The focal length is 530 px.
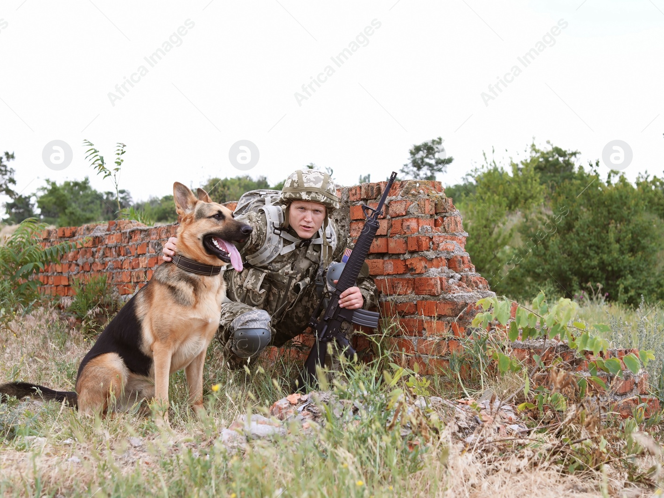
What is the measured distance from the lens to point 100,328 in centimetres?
628

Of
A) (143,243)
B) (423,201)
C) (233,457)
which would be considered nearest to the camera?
(233,457)

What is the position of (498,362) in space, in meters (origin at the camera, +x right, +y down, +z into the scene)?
(1.01, 0.68, 3.17)

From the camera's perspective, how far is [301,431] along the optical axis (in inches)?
88.6

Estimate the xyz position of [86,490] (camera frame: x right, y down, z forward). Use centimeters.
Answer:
(-96, 94, 207)

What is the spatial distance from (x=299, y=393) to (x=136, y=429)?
1.02m

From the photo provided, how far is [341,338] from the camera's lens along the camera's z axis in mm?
3628

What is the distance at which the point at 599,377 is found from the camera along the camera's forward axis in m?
3.11

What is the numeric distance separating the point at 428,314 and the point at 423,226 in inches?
25.6

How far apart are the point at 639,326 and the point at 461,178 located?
16276 mm

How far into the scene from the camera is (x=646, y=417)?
10.5 feet

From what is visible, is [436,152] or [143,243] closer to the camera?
[143,243]

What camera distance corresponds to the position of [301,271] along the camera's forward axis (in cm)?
402

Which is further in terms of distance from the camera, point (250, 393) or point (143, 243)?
point (143, 243)

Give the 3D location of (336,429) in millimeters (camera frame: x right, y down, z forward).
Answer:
(19, 736, 2144)

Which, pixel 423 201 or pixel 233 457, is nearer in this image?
pixel 233 457

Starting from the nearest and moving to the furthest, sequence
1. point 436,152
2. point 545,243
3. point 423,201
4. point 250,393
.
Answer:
point 250,393, point 423,201, point 545,243, point 436,152

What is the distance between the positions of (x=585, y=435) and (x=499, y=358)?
2.06ft

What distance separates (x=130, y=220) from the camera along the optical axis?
7.02 m

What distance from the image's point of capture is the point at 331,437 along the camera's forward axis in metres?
2.15

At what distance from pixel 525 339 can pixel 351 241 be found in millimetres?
1619

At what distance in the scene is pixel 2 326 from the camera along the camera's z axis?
5.86m

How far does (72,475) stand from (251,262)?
2.07 meters
